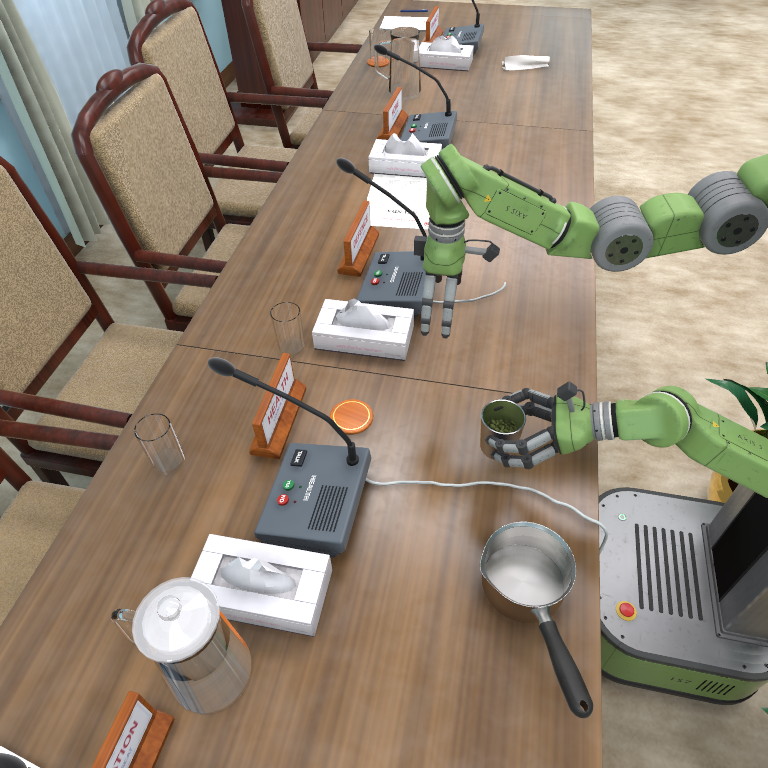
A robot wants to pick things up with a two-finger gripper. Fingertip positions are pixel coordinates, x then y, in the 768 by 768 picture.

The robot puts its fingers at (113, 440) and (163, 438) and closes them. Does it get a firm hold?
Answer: No

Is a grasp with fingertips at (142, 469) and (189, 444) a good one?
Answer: No

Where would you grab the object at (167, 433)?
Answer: [[135, 456], [185, 435]]

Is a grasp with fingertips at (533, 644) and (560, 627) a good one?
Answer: Yes

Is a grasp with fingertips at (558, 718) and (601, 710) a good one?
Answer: No

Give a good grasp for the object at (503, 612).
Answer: [[532, 642], [561, 629]]

